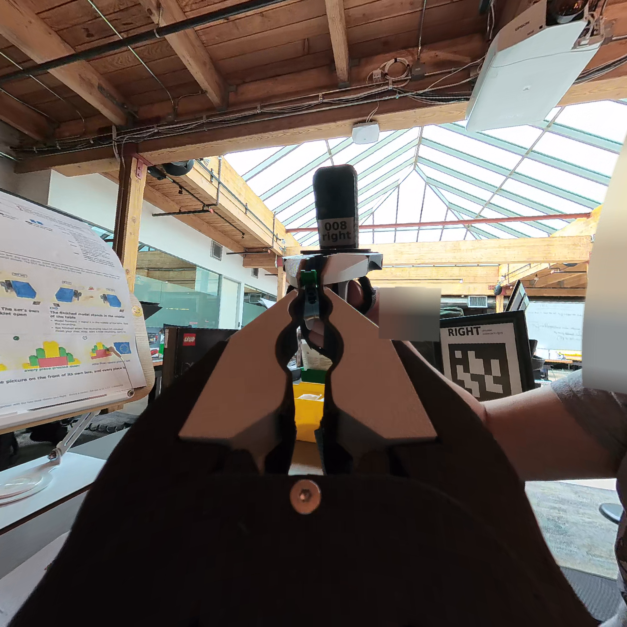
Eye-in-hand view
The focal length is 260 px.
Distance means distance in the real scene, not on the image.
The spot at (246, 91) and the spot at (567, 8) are 2.47 m apart.
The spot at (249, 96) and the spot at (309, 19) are 0.84 m apart.
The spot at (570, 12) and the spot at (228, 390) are 2.38 m apart.
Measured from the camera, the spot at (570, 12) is 1.32 m away.
